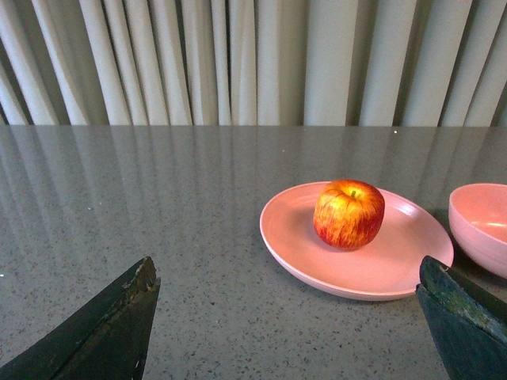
Can you see if the plate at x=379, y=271 is left of the fingertips?
No
How far to the left or right of where the gripper is pointing is the bowl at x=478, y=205? [cm]
Right 25.0cm
Right or left: which way to slide the gripper toward the apple?
Right
Determine if the end effector, advanced 50cm along its pointing direction, would still be short of the bowl.
No
